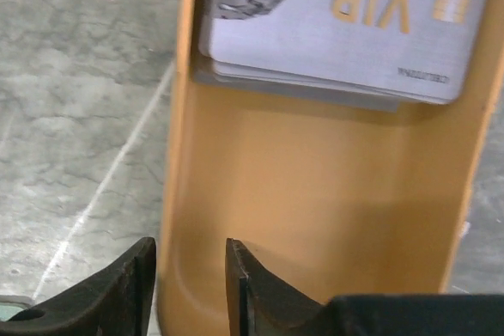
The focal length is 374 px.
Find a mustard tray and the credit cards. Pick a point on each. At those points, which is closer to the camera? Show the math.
Mustard tray: at (314, 187), depth ≈ 15.8 cm
Credit cards: at (341, 42), depth ≈ 11.6 cm
Comparison: 11.6 < 15.8
Closer to the camera: credit cards
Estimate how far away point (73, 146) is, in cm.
14.9
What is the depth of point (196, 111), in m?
0.144
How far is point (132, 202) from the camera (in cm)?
15.7
